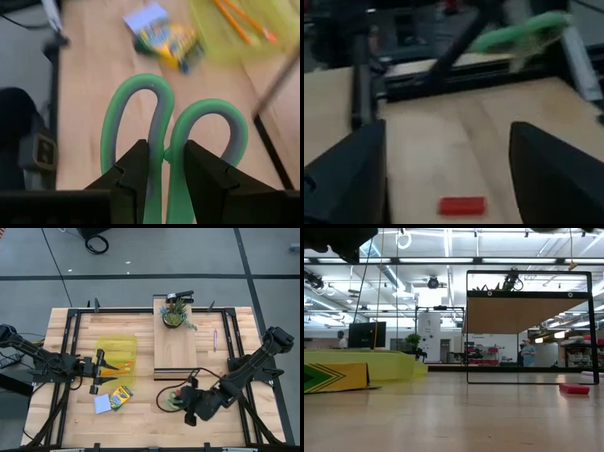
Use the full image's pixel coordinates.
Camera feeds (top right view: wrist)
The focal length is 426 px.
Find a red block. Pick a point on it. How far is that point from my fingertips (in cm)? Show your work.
Where the fingertips would meet: pixel (456, 145), depth ~ 11.0 cm
Red block: pixel (460, 206), depth ~ 44.2 cm
Ahead = object depth - fingertip depth = 44.2 - 11.0 = 33.2 cm
Right of the fingertips ~ 3.5 cm
Down from the fingertips ~ 12.2 cm
Total distance = sqrt(ahead**2 + right**2 + down**2) = sqrt(33.2**2 + 3.5**2 + 12.2**2) = 35.5 cm
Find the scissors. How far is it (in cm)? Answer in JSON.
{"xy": [519, 33], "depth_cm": 34.5}
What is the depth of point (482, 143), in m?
0.560
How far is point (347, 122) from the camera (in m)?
0.335
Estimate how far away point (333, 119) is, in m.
0.340
